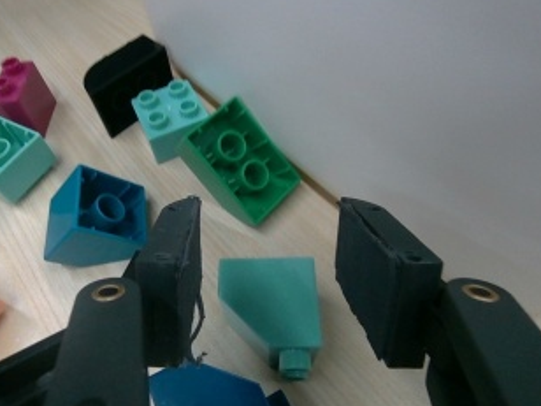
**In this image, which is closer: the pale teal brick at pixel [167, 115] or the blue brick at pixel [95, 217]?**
The blue brick.

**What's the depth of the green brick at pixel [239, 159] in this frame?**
About 16.5 cm.

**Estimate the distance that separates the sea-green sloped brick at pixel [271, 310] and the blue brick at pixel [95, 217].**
About 8.1 cm.

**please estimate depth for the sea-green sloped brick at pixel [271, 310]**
About 11.8 cm.

